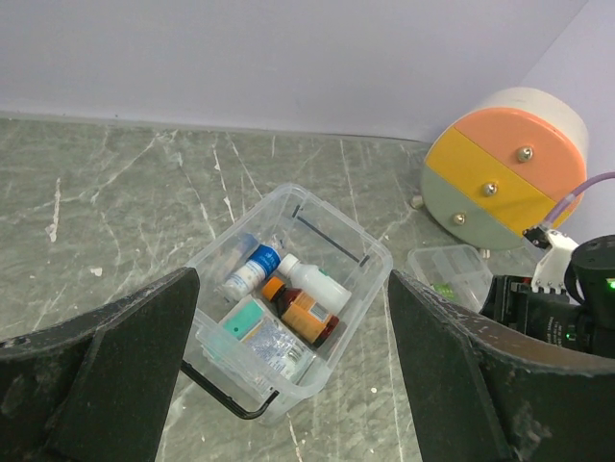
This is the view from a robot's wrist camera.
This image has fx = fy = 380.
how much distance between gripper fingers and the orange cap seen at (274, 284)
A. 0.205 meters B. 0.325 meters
B
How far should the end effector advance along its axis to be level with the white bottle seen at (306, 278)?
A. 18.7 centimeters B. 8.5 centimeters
A
